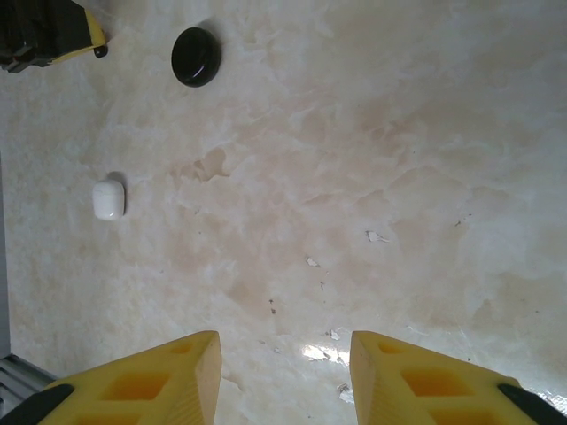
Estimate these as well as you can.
If I nudge the disc horizontally to decrease its separation from the gripper, does it move right or left?

right

With pixel x growing to the right, is the disc's x-coordinate smaller or larger than the gripper's in the camera image?

smaller

If arms enter from the left and right edges of the photo and the nearer arm always does the grasp, should the left arm take the case located at column 109, row 200?

yes

